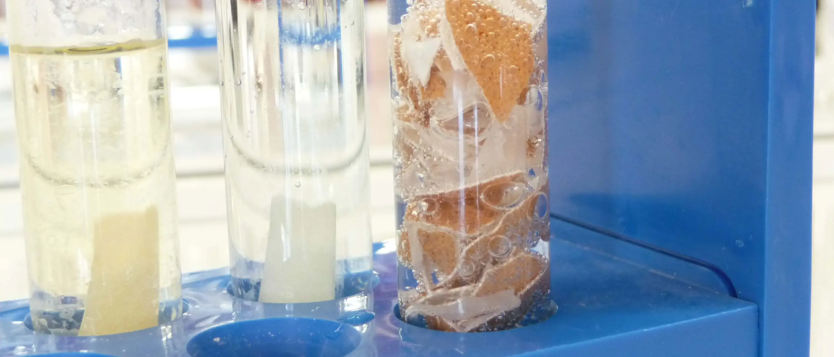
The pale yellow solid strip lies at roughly 0.131 m from the camera.
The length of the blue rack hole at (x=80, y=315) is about 0.018 m.
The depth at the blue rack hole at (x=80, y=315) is 0.132 m.
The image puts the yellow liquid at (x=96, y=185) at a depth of 0.130 m.
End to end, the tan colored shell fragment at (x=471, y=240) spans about 0.017 m.
